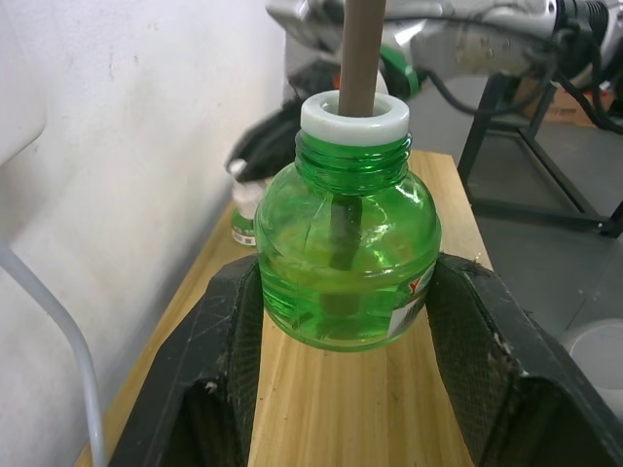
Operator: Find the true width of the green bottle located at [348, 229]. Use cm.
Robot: I'd put it at 4.1cm.
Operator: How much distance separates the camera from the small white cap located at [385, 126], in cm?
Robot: 6.8cm from the camera.
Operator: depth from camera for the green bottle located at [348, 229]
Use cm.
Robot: Close to 7.7cm.
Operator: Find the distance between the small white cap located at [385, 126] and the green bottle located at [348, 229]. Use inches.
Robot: Close to 0.8in.
